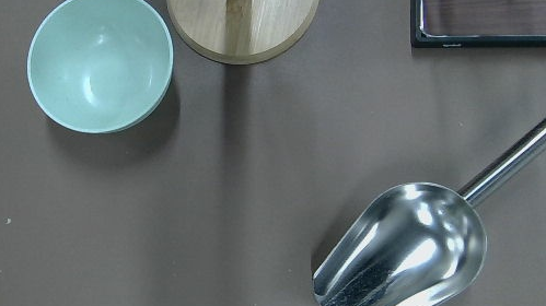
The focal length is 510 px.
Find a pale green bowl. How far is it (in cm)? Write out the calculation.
Position in the image: (101, 49)
Edge pixels: (27, 61), (172, 61)
Apparent size = 172 - 27 = 145 px
Physical size: about 13.2 cm
Depth = focal length * physical size / apparent size = 510 * 13.2 / 145 = 46.4 cm
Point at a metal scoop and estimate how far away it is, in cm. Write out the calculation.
Position in the image: (413, 251)
Edge pixels: (422, 183), (473, 279)
Apparent size = sqrt((473 - 422)^2 + (279 - 183)^2) = 109 px
Physical size: about 8.5 cm
Depth = focal length * physical size / apparent size = 510 * 8.5 / 109 = 39.8 cm
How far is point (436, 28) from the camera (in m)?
0.47
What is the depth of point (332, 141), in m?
0.47
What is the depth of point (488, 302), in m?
0.43
